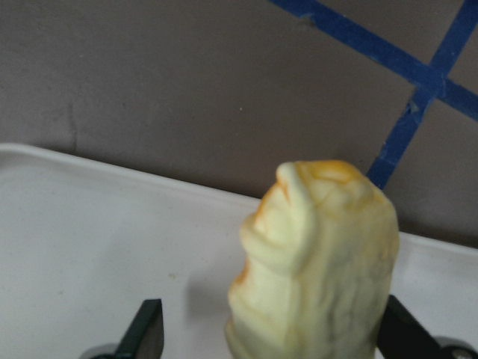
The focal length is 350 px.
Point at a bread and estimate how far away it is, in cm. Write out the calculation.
Pixel: (309, 293)
Edge pixels: (245, 251), (390, 279)
Apparent size = √((390 - 245)² + (279 - 251)²) = 148 px
Real size ≈ 5.2 cm
Distance from the camera = focal length × real size / apparent size = 350 × 5.2 / 148 = 12.3 cm
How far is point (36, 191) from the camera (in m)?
0.150
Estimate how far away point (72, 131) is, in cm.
15.1
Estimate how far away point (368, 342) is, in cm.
12.5
